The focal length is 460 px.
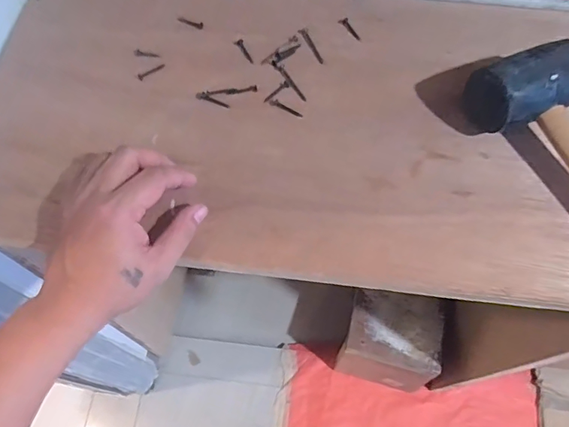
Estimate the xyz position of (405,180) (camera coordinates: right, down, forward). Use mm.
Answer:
(106, -29, 404)

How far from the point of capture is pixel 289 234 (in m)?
0.38

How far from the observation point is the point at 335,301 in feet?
4.10

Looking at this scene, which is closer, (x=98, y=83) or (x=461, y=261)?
(x=461, y=261)

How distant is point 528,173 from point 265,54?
0.890 feet

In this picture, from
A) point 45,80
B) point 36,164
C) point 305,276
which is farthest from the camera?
point 45,80

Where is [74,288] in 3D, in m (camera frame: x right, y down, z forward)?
(-0.150, 0.054, 0.321)

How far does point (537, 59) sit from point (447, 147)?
0.317 ft

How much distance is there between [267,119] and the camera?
43.3cm

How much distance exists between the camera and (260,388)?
117.6 centimetres

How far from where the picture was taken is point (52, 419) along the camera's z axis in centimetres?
109.7

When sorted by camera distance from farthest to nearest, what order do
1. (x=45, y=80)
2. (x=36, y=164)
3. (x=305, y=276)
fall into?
(x=45, y=80), (x=36, y=164), (x=305, y=276)

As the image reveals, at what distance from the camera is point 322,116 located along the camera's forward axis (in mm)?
433

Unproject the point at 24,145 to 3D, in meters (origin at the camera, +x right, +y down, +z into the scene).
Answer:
(-0.244, -0.064, 0.418)

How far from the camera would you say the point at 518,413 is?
115.1 centimetres

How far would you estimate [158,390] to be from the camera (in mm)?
1166

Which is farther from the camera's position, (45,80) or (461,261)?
(45,80)

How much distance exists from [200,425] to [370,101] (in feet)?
3.30

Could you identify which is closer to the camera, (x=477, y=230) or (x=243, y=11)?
(x=477, y=230)

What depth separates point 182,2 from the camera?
497 mm

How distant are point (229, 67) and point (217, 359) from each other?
3.049 ft

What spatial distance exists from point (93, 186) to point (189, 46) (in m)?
0.21

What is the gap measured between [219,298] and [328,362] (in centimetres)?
34.5
